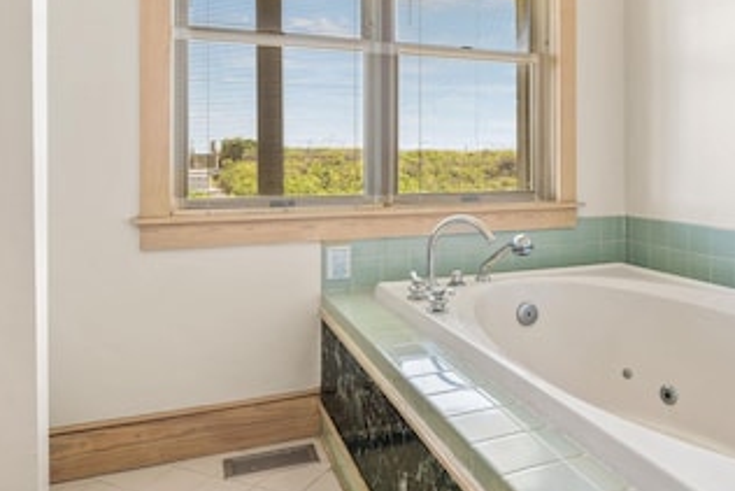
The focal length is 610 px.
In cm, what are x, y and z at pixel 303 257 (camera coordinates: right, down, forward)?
(-21, 3, 232)

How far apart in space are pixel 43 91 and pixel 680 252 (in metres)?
2.21

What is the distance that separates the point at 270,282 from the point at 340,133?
611mm

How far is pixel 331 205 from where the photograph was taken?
239cm

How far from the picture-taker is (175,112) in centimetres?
222

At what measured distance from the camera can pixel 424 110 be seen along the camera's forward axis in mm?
2465

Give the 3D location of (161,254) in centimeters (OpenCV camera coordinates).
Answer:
(-67, 1, 221)

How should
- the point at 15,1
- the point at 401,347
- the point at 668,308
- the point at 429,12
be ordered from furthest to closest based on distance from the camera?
the point at 429,12 → the point at 668,308 → the point at 401,347 → the point at 15,1

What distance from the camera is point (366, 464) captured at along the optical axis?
1.81 m

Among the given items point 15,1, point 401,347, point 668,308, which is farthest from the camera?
point 668,308

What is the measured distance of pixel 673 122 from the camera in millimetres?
2314

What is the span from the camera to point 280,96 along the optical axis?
231 cm

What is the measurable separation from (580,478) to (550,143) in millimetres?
1898

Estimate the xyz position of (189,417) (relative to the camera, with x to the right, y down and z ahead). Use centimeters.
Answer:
(-58, 56, 228)

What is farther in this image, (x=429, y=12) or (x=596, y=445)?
(x=429, y=12)

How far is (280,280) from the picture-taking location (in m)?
2.31

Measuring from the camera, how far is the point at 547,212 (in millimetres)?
2561

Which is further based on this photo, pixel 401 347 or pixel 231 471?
pixel 231 471

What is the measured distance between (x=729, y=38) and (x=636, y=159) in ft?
2.26

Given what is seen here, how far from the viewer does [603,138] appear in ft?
8.54

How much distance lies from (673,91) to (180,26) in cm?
190

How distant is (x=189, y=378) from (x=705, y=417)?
1.69 meters

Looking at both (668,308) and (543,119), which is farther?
(543,119)
